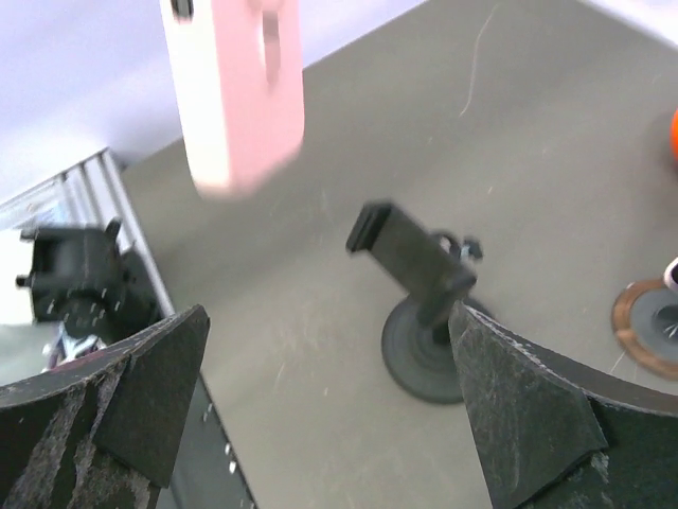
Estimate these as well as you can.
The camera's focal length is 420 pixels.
Is the surface at <675, 262> in excess of 50 cm from the lens?
Options: No | Yes

No

How far is the surface at <287, 295> from me, looking through this camera?
Options: 25 cm | 46 cm

46 cm

depth check: the surface at <489, 206> beyond the surface at <392, 255>?
Options: Yes | No

Yes

Please report the distance between the lens and the surface at <152, 464>.
Options: 10 cm | 23 cm

10 cm

Along the viewing direction, how far away is the surface at <269, 279>?
Options: 47 cm | 103 cm

47 cm

From the surface at <528, 483>, how far is the surface at <675, 262>?
Options: 32 cm | 21 cm

32 cm

The surface at <152, 464> and the surface at <287, 295>: distance?
Options: 16 cm | 35 cm | 77 cm | 169 cm

35 cm

please estimate depth for the surface at <528, 483>
Options: 9 cm | 16 cm | 27 cm

9 cm

